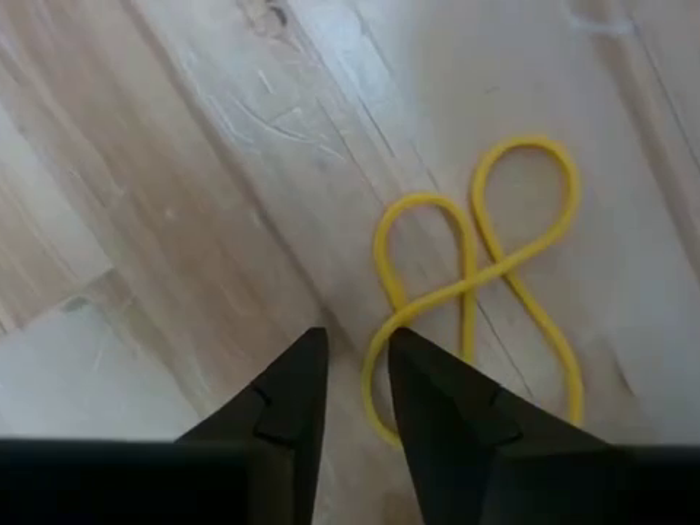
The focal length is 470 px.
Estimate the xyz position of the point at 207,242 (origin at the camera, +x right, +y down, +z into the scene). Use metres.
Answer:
(-0.031, -0.004, 0.101)

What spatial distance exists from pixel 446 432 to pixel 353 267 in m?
0.044

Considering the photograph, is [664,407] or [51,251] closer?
[51,251]

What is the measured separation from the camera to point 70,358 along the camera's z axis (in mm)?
102

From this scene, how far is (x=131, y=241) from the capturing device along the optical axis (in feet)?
0.324

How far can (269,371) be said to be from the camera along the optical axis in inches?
3.17

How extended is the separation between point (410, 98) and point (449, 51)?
0.012 metres

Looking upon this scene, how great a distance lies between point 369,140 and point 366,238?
0.068 feet

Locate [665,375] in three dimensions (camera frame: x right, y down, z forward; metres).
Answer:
(0.076, 0.027, 0.120)

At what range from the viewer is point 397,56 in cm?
9.8

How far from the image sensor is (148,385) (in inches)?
4.14

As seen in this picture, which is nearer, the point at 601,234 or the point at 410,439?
the point at 410,439

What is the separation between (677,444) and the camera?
0.406 feet

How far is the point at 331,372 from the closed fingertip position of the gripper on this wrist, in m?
0.009

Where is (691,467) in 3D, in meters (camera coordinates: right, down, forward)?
(0.025, 0.015, 0.037)

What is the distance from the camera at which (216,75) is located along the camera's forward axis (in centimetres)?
9.5

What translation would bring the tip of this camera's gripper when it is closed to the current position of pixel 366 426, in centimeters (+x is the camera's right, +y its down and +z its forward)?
(0.2, 2.0, 0.4)

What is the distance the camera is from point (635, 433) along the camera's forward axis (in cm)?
12.2

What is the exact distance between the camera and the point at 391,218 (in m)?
0.104

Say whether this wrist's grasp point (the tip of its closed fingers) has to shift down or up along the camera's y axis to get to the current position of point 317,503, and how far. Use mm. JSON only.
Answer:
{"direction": "down", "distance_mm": 40}

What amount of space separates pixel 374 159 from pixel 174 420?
75 millimetres

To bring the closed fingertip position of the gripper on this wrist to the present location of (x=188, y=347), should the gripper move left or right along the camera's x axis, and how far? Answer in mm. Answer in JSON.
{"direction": "left", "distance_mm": 38}

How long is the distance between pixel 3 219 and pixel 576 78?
0.125m

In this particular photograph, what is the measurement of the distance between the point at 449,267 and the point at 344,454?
0.051m

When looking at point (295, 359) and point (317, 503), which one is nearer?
point (295, 359)
